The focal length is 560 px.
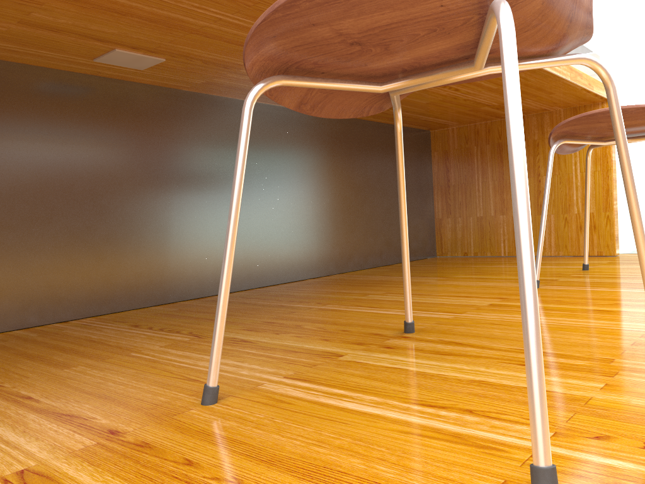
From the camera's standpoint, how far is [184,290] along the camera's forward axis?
4.84 ft

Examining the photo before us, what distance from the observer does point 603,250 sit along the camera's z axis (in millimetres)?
2036

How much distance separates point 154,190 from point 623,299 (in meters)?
1.09

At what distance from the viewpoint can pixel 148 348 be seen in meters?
0.91

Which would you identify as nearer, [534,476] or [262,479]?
[534,476]

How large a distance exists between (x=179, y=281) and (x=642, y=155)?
67.0 inches

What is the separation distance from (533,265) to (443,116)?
5.98ft

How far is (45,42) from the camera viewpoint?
106cm

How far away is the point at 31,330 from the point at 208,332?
42cm

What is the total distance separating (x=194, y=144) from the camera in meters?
1.51

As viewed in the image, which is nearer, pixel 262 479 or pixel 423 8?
pixel 262 479

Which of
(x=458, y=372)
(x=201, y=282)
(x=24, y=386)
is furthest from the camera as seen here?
(x=201, y=282)

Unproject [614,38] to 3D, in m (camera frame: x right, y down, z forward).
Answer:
(4.55, -3.16, 8.70)

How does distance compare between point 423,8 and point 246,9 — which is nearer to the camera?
point 423,8

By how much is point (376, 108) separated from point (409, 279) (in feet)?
0.89

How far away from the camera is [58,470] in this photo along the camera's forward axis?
46 centimetres

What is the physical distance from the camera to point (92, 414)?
59cm

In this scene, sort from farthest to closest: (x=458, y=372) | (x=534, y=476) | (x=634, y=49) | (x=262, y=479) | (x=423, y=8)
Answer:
(x=634, y=49), (x=458, y=372), (x=423, y=8), (x=262, y=479), (x=534, y=476)

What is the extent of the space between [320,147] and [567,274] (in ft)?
2.87

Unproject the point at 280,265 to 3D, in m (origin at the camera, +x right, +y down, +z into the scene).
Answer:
(-0.13, 0.07, 1.75)

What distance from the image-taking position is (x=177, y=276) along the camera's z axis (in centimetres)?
146

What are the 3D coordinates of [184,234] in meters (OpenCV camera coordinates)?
(-0.37, -0.02, 1.48)

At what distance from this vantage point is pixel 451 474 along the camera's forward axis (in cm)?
41
